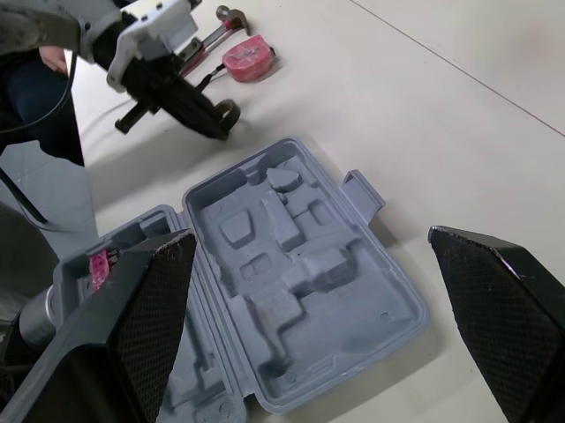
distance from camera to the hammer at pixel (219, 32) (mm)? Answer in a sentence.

Measured from the camera, the hammer at pixel (219, 32) is 471 mm away.

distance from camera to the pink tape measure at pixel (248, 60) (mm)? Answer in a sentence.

Measured from the camera, the pink tape measure at pixel (248, 60) is 405 mm away.

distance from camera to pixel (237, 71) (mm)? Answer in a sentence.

Measured from the camera, pixel (237, 71) is 406 mm away.

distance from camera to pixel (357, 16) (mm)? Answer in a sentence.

Measured from the camera, pixel (357, 16) is 443 mm away.

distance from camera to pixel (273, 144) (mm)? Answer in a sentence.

Measured from the camera, pixel (273, 144) is 318 mm away.

